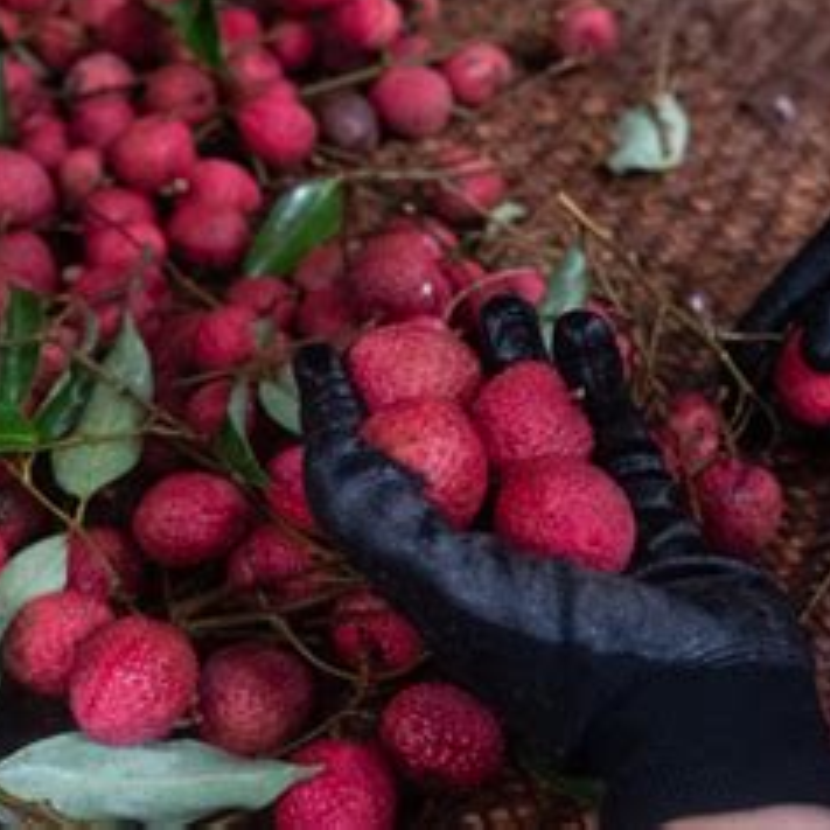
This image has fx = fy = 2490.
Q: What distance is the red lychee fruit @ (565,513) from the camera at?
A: About 23.9 inches from the camera.
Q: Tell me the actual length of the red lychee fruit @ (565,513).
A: About 1.4 inches, I think.
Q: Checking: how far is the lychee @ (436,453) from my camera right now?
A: Estimated at 23.9 inches.
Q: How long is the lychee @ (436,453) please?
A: About 1.3 inches, I think.
